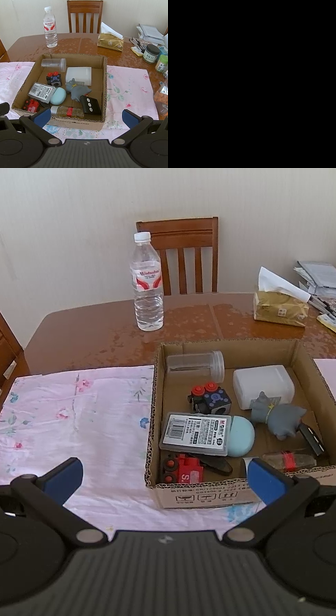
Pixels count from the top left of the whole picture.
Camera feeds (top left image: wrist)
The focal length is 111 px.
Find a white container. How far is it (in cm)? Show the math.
Position in the image: (78, 76)
Edge pixels: (65, 76), (91, 76)
Span in pixels = 91 − 65 = 26 px
Real span ≈ 8.3 cm
Distance from the camera = focal length × real span ÷ span in pixels = 111 × 8.3 ÷ 26 = 35.4 cm
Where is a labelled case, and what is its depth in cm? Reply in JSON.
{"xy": [41, 91], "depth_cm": 32.3}
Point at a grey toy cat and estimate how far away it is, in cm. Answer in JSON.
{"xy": [78, 90], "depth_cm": 31.2}
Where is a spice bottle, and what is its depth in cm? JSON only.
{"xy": [68, 111], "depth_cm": 27.2}
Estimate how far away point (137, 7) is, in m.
0.96
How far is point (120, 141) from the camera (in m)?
0.06
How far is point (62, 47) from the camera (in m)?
0.55
